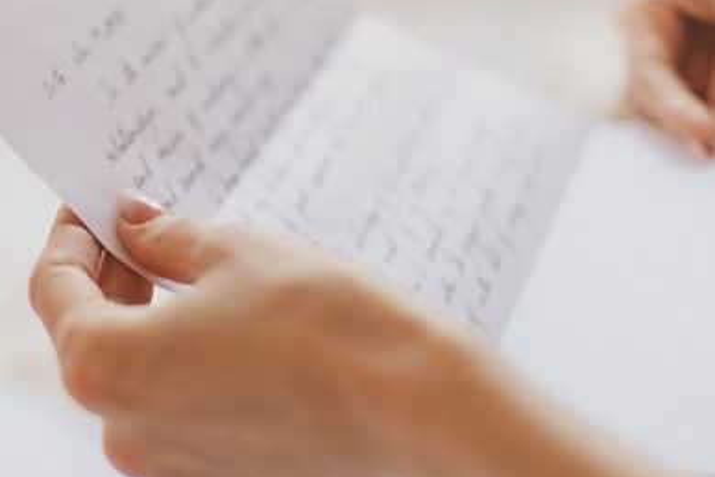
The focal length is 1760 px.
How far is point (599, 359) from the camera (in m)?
0.539
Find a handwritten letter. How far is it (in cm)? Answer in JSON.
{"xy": [418, 174], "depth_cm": 58.1}
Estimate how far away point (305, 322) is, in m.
0.416
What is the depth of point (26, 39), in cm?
48.7
